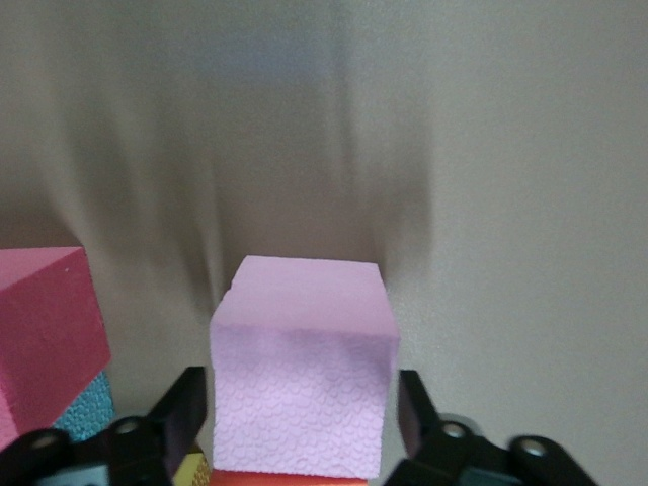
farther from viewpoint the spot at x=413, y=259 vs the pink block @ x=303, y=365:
the spot at x=413, y=259
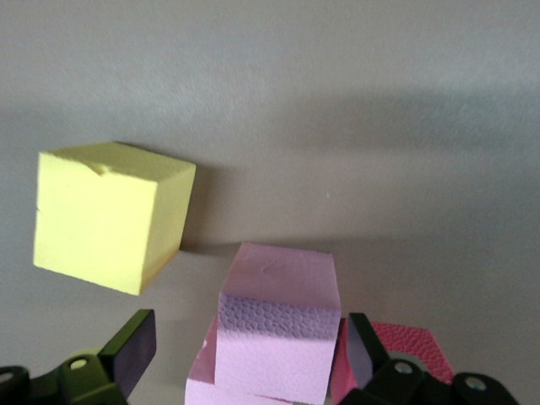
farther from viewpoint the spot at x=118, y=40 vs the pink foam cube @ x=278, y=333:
the spot at x=118, y=40
